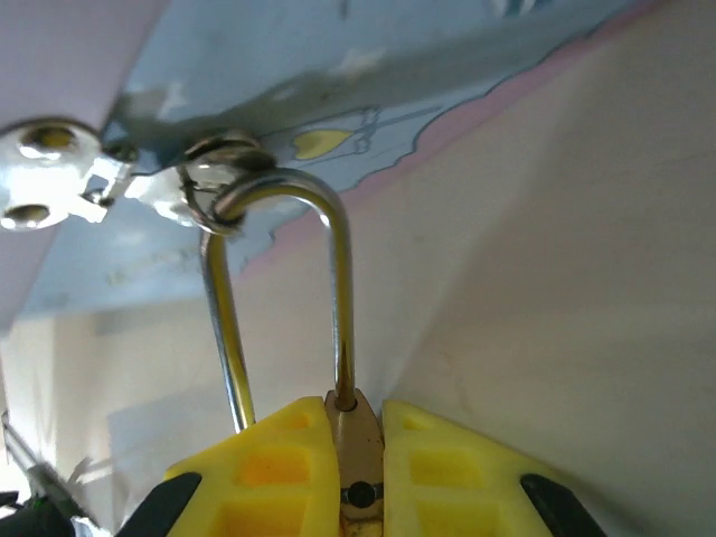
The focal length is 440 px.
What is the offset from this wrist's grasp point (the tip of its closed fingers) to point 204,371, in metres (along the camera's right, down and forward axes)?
(-0.059, 0.006, 0.074)

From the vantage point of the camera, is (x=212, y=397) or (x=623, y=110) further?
(x=212, y=397)

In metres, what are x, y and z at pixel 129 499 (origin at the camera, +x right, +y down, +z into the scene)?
(-0.131, 0.134, 0.252)

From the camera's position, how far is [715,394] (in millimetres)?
61

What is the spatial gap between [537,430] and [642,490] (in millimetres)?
17

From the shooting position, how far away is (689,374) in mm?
62

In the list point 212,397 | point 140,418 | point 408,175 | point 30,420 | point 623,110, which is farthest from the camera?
point 30,420

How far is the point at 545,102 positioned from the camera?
72 millimetres

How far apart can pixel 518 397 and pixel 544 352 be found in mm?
10

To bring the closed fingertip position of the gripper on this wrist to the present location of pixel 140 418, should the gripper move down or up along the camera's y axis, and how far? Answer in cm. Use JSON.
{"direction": "down", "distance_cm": 4.4}

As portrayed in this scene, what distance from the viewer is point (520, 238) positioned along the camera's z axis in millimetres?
77

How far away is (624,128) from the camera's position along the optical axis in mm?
65

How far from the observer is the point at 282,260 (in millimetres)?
125

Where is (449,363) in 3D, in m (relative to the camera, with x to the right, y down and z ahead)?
(0.019, 0.019, 0.090)

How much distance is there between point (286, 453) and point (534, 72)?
75 mm

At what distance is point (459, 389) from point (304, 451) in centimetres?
3.5

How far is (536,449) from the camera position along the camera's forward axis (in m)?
0.079

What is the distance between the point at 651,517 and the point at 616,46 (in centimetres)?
7.2

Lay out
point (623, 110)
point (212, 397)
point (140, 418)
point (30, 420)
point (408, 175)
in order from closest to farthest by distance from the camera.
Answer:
point (623, 110) → point (408, 175) → point (212, 397) → point (140, 418) → point (30, 420)

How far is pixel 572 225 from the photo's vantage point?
71 mm

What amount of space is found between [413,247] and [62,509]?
0.419 m

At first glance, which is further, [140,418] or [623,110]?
[140,418]

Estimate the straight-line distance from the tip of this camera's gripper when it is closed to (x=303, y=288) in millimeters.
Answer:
42

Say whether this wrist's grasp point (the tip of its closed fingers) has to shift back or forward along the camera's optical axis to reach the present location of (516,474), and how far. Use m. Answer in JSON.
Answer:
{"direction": "back", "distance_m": 0.029}

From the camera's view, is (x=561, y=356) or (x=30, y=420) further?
(x=30, y=420)

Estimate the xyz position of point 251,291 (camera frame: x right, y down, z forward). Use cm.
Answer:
(-3.3, 0.7, 13.9)

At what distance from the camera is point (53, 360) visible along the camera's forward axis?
13.84 inches
